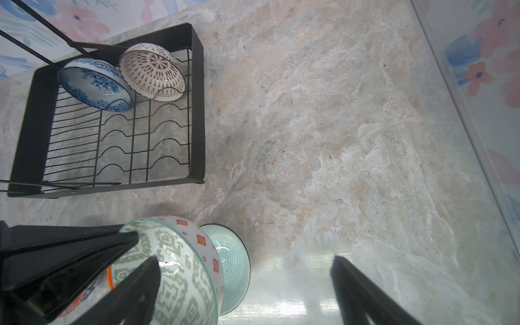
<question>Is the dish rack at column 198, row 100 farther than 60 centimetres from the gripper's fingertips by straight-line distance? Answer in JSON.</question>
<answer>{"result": false}</answer>
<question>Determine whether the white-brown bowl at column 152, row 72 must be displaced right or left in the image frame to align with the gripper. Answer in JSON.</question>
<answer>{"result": "right"}</answer>
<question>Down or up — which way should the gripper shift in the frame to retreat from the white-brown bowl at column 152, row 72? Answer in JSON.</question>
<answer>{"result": "down"}</answer>
